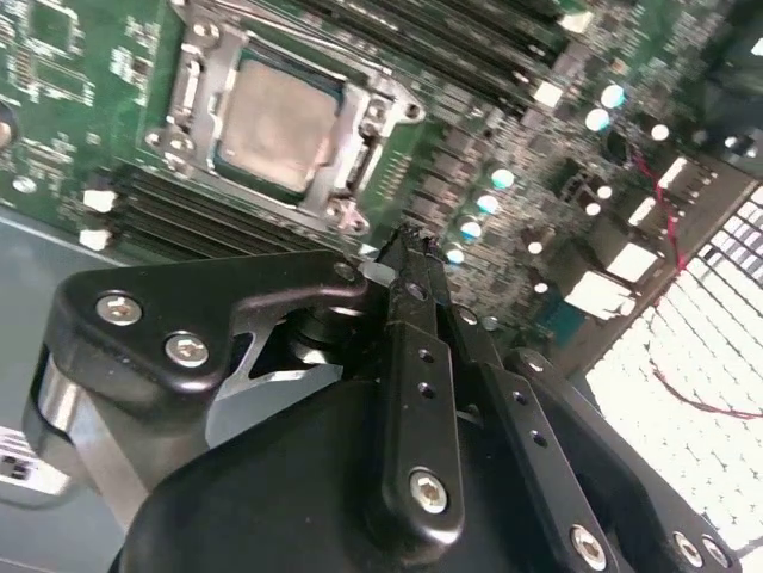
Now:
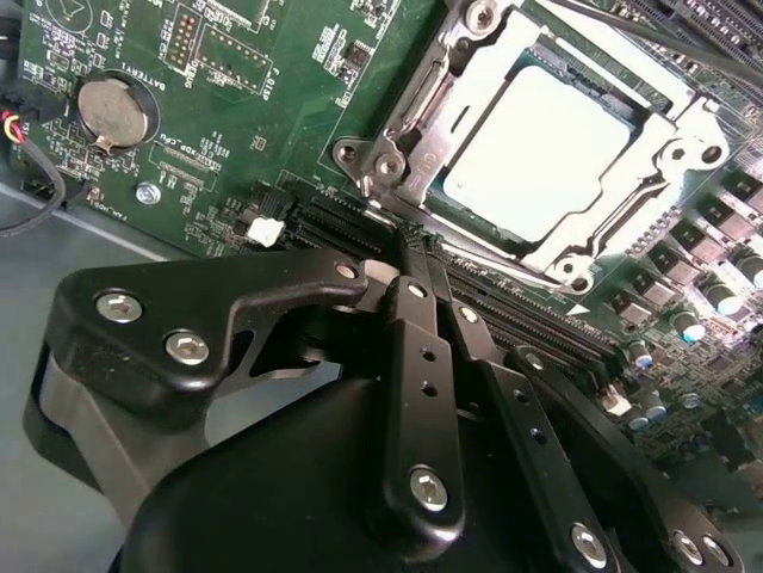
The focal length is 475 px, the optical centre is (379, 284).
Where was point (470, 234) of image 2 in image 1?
[253, 191]
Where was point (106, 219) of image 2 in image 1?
[1, 208]
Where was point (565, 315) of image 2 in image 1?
[358, 255]
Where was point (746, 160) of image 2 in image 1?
[442, 113]
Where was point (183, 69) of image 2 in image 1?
[28, 90]
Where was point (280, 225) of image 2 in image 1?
[113, 196]
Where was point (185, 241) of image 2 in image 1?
[60, 220]
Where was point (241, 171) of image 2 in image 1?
[86, 160]
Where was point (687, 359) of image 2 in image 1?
[472, 285]
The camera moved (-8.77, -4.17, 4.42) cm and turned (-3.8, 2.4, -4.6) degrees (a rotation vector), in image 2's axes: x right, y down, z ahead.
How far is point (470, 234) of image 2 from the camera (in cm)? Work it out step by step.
Same point in image 1: (253, 191)
Lens distortion: small
Corrected for the turn = (253, 191) rotated by (3.8, -2.4, 4.6) degrees = (239, 146)
Shift in x = 239 - 470 = -231 px
Pixels from centre = 239 - 379 = -140 px
Depth = (focal length · move right - pixels from centre · move ahead) / shift = (475 · (-8.77) - (-140) · 4.42) / (-231) = (-4165.75 - (-618.8)) / (-231) = -3546.95 / (-231) = 15.4 cm
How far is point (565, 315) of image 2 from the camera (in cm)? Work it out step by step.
Same point in image 1: (358, 255)
Lens distortion: small
Corrected for the turn = (358, 255) rotated by (3.8, -2.4, 4.6) degrees = (342, 221)
Shift in x = 342 - 565 = -223 px
Pixels from centre = 342 - 379 = -37 px
Depth = (focal length · move right - pixels from centre · move ahead) / shift = (475 · (-8.77) - (-37) · 4.42) / (-223) = (-4165.75 - (-163.54)) / (-223) = -4002.21 / (-223) = 17.9 cm
